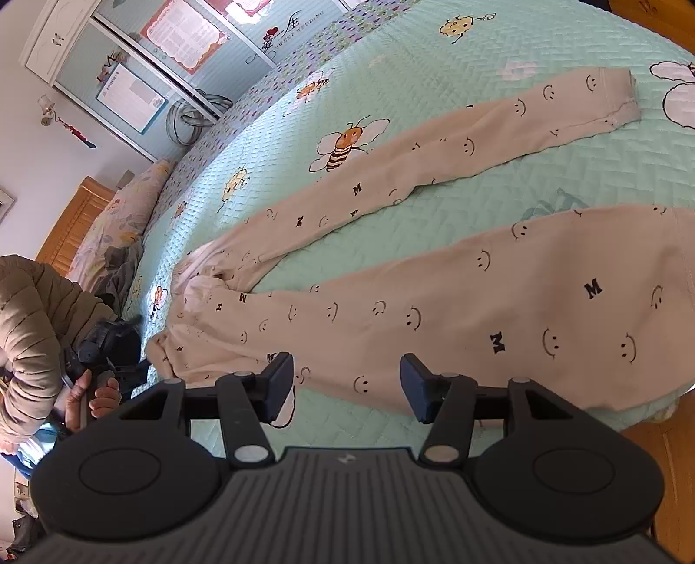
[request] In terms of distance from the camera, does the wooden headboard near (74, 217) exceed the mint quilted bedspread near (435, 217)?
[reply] Yes.
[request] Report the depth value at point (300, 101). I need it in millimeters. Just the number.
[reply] 698
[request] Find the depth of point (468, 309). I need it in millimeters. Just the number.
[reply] 206
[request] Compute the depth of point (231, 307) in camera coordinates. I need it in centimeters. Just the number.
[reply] 39.4
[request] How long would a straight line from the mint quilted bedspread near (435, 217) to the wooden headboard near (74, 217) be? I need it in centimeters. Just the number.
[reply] 224.1
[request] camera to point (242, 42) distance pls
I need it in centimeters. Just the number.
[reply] 185.3
